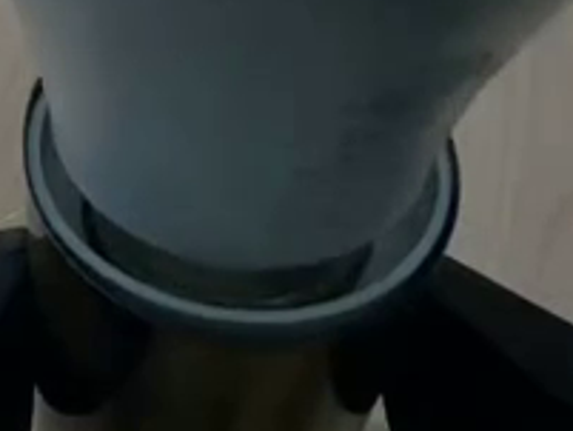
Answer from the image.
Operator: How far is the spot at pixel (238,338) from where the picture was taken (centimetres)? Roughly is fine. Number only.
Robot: 8
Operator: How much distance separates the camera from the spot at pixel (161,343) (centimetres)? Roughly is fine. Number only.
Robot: 8
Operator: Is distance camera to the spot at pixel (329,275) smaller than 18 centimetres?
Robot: Yes.
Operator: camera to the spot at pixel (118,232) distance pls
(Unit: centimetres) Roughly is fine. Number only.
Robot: 7
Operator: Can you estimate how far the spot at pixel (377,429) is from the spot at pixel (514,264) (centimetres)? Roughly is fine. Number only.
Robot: 5
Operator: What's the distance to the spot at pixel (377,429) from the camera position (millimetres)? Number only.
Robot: 155
